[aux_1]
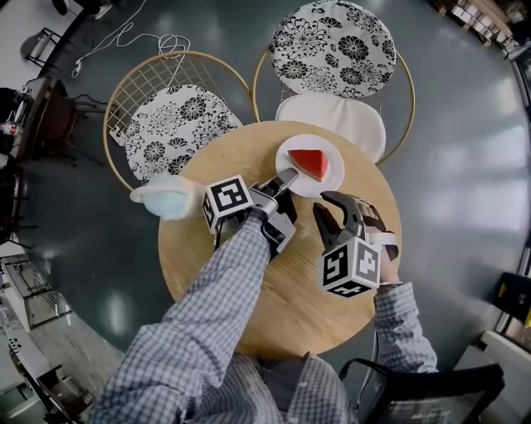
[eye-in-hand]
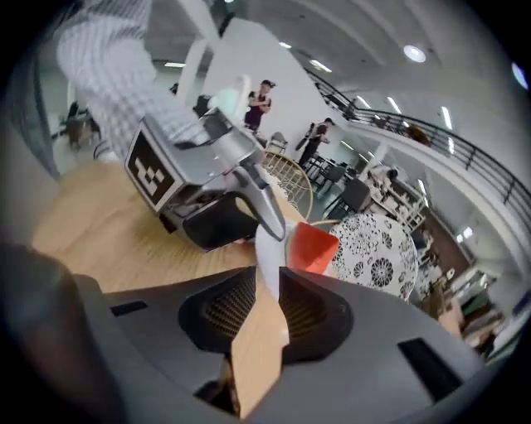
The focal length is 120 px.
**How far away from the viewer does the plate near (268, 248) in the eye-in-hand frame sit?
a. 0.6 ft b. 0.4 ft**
a

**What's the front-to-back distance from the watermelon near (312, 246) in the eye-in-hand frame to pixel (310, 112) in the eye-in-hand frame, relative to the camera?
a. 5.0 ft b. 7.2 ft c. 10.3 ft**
c

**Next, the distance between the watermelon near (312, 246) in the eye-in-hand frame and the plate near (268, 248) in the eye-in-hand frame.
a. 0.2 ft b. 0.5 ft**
a

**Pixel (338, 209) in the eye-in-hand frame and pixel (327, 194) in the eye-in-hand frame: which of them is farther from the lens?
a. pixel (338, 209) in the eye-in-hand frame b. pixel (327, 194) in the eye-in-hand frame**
b

